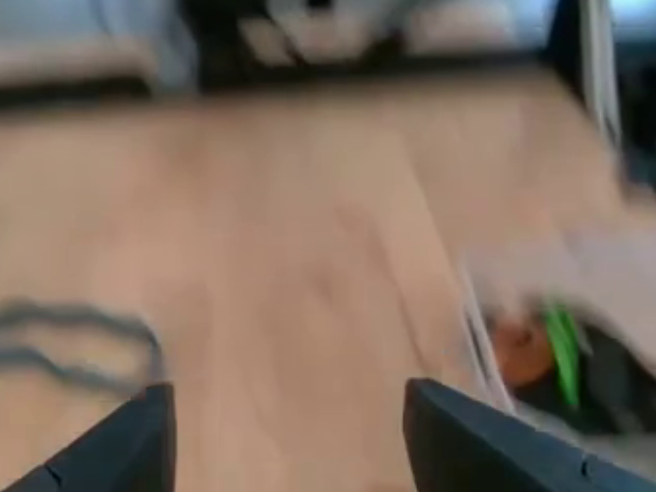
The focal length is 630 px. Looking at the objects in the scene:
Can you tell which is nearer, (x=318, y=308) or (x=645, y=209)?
(x=318, y=308)

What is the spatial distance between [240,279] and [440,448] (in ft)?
1.338

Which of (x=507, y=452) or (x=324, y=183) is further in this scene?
(x=324, y=183)

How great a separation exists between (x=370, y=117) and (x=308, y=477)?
0.413m

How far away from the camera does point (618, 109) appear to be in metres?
0.663

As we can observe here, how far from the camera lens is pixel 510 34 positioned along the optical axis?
2.586 feet

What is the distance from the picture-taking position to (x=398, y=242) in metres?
0.529

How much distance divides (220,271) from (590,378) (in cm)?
26.7

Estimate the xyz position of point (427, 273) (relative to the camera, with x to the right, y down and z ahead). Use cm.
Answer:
(7.4, 2.2, 50.2)

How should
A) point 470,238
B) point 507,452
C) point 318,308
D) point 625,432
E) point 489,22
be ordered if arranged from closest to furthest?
point 507,452, point 625,432, point 318,308, point 470,238, point 489,22

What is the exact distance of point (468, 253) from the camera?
52.1 cm

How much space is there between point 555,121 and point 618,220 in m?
0.156

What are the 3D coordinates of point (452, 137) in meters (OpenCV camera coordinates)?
(0.118, -0.105, 0.651)

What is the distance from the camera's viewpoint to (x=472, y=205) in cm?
56.7

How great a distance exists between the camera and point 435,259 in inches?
20.24

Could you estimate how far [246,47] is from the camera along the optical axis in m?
0.692

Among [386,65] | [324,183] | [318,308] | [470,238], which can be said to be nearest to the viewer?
[318,308]

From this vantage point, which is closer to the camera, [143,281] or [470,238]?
[143,281]

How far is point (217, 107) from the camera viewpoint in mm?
689

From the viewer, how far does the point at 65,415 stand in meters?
0.388

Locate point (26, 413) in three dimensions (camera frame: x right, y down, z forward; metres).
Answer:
(-0.200, 0.111, 0.387)

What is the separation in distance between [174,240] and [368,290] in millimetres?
169

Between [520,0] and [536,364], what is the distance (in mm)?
610
